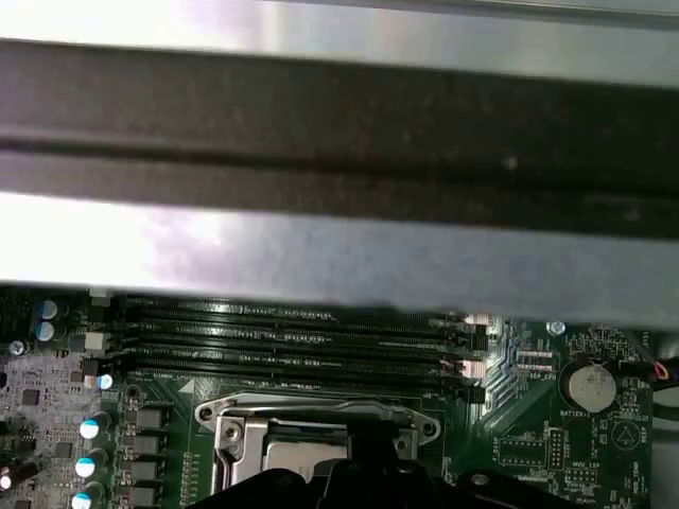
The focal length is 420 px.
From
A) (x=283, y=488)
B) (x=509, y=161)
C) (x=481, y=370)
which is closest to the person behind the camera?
(x=509, y=161)

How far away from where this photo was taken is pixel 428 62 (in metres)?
0.213

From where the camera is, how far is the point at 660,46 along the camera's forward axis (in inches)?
8.41

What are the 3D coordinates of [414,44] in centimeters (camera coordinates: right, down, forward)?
(3.8, -11.1, 21.3)

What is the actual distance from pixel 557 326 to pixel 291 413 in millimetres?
119

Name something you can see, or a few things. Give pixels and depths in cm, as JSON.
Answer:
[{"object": "round silver coin battery", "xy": [587, 384], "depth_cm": 17.3}]

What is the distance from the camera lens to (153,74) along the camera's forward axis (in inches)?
1.23

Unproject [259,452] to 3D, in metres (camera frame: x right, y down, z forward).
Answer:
(-0.032, 0.078, 0.169)

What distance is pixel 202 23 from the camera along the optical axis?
21.3cm

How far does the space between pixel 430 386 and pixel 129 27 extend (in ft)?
0.749

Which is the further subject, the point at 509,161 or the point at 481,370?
the point at 481,370

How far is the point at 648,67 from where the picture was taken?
8.38 inches

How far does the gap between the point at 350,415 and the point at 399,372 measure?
0.088 ft

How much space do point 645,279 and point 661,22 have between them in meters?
0.262

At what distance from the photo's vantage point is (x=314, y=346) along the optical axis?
6.95 inches

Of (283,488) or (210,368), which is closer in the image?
(283,488)

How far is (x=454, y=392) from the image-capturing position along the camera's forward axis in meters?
0.164

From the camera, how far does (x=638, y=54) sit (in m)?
0.213
